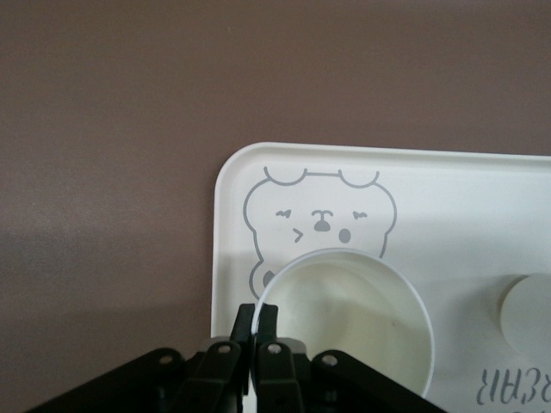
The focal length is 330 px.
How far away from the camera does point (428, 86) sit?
0.238 metres

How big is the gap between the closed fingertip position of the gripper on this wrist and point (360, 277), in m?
0.070

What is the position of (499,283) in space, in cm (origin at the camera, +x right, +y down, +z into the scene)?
(15.6, 5.1, 23.2)

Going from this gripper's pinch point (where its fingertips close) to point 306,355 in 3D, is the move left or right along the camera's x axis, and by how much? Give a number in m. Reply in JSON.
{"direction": "right", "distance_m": 0.021}

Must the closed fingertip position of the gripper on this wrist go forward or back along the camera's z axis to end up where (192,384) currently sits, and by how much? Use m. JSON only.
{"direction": "back", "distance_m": 0.072}

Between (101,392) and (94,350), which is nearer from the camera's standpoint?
(101,392)

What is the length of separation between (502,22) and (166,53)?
246 millimetres

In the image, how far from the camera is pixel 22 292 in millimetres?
202

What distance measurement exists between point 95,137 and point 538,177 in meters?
0.308

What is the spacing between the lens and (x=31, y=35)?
0.696 ft

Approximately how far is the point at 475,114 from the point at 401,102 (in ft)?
0.186

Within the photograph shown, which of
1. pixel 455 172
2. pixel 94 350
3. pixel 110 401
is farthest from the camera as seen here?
pixel 455 172

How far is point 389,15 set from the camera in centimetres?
23.8

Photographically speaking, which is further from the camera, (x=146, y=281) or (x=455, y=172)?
(x=455, y=172)

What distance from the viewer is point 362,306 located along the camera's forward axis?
0.203 meters

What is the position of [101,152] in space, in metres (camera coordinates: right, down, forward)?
(-0.113, -0.037, 0.212)

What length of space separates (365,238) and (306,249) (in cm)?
4.1

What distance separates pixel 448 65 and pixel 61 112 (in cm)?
26.7

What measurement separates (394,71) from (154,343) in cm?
24.5

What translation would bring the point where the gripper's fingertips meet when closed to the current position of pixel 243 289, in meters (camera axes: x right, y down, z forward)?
(-0.012, -0.012, 0.049)

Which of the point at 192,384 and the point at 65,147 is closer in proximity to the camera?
the point at 192,384

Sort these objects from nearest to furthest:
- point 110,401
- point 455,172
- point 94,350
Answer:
point 110,401, point 94,350, point 455,172

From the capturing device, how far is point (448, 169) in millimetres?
233

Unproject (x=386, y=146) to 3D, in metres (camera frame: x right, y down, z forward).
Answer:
(0.075, -0.044, 0.232)

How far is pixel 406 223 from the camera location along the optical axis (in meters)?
0.228

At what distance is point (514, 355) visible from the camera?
0.231 meters

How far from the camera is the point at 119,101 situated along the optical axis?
0.215 meters
